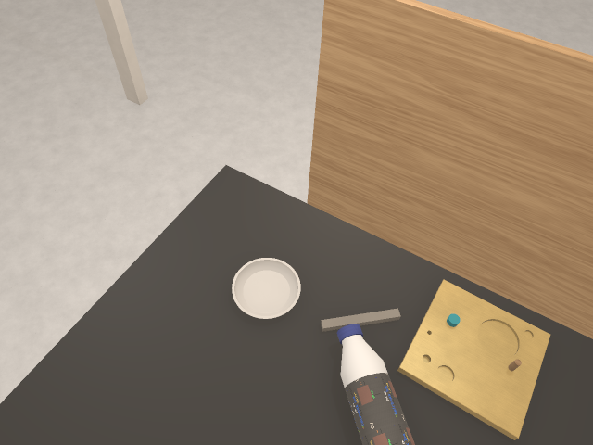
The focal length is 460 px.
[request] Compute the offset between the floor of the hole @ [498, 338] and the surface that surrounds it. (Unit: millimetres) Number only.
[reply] 5
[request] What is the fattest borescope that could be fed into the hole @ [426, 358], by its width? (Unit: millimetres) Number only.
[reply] 11
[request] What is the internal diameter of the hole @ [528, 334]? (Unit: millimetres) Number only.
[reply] 11
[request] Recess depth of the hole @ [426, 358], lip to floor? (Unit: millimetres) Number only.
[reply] 6
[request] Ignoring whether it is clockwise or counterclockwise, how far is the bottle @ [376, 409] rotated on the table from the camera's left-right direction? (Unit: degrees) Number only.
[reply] 75
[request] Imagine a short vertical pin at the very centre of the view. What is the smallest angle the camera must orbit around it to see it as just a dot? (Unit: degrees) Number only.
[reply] 36
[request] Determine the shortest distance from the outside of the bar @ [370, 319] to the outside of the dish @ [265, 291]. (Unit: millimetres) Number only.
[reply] 39
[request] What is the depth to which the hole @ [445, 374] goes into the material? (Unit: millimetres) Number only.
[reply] 4
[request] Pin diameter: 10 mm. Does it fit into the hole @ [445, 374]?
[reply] Yep.
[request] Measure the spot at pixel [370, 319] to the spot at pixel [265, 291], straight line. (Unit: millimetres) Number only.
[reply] 144
